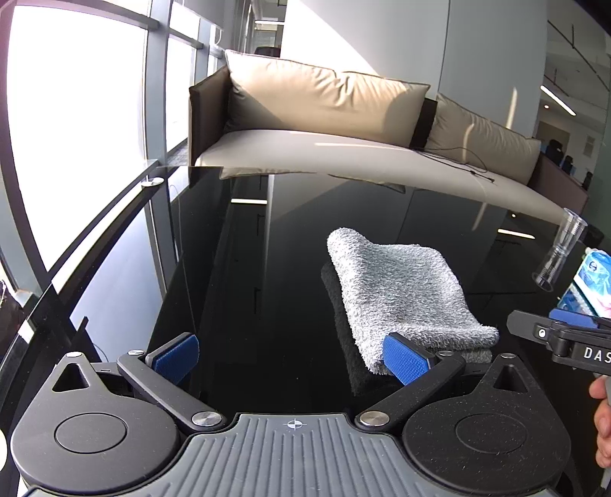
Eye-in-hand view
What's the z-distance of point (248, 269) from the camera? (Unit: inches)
About 10.8in.
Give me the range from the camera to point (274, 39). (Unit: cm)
About 493.6cm.
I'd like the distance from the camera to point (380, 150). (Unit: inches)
About 38.3in.
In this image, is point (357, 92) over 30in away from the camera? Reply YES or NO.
YES.
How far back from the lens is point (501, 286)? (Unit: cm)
About 29.4cm.
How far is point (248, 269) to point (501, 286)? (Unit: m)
About 0.313m.
